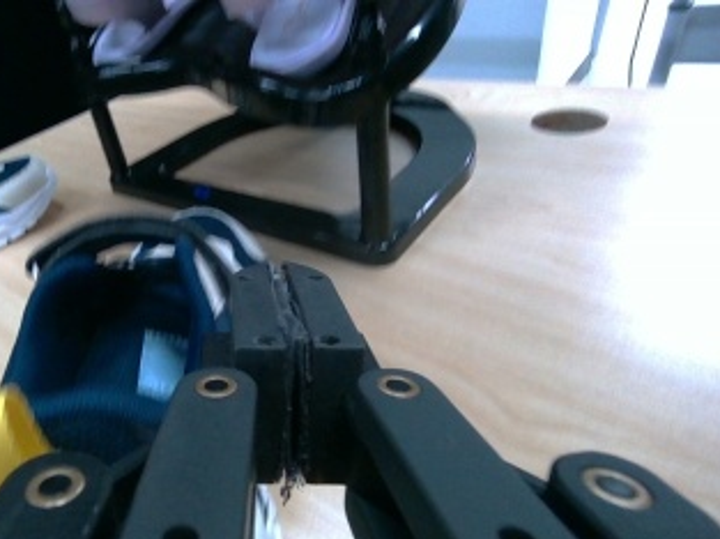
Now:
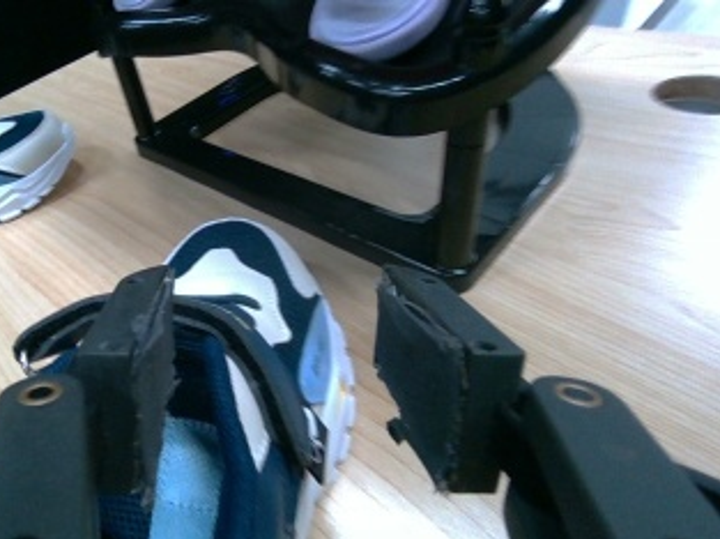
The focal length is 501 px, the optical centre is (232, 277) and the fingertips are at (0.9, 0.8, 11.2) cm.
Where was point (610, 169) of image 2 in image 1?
[501, 174]
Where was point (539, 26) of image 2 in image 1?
[409, 46]
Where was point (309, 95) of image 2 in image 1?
[252, 108]
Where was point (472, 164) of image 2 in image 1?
[380, 155]
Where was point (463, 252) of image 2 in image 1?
[387, 232]
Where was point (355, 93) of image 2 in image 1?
[285, 100]
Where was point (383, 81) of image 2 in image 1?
[305, 89]
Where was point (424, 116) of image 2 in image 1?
[338, 112]
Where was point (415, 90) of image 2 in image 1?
[329, 94]
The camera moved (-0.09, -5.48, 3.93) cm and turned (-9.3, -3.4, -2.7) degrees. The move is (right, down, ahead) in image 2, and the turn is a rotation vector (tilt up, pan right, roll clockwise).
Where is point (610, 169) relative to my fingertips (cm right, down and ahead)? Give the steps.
Match in image 1: (501, 174)
Lens distortion: small
Without the rotation = (501, 174) rotated by (9.3, 3.4, 2.7) degrees = (562, 95)
Parallax in y = 95 - 169 = -74 px
Pixels from centre = 95 - 277 = -182 px
Depth = (focal length * move down - pixels from centre * move ahead) / parallax = (501 * (-5.48) - (-182) * 3.93) / (-74) = (-2745.48 - (-715.26)) / (-74) = -2030.22 / (-74) = 27.4 cm
Right of the camera: about 20.9 cm
Down from the camera: about -6.0 cm
Offset = (right, down, depth) - fingertips = (20.9, -6.0, 27.4) - (0.9, 0.8, 11.2) = (20.0, -6.8, 16.2) cm
Between the fingers? no
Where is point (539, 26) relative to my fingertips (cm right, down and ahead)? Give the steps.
Match in image 1: (409, 46)
Lens distortion: small
Without the rotation = (409, 46) rotated by (9.3, 3.4, 2.7) degrees = (476, -58)
Parallax in y = -58 - 26 = -84 px
Pixels from centre = -58 - 277 = -335 px
Depth = (focal length * move down - pixels from centre * move ahead) / parallax = (501 * (-5.48) - (-335) * 3.93) / (-84) = (-2745.48 - (-1316.55)) / (-84) = -1428.93 / (-84) = 17.0 cm
Right of the camera = (x - centre x) * depth / focal length = (539 - 232) * 17.0 / 501 = 10.4 cm
Down from the camera = (y - centre y) * depth / focal length = (26 - 277) * 17.0 / 501 = -8.5 cm
Offset = (right, down, depth) - fingertips = (10.4, -8.5, 17.0) - (0.9, 0.8, 11.2) = (9.5, -9.3, 5.8) cm
Between the fingers? no
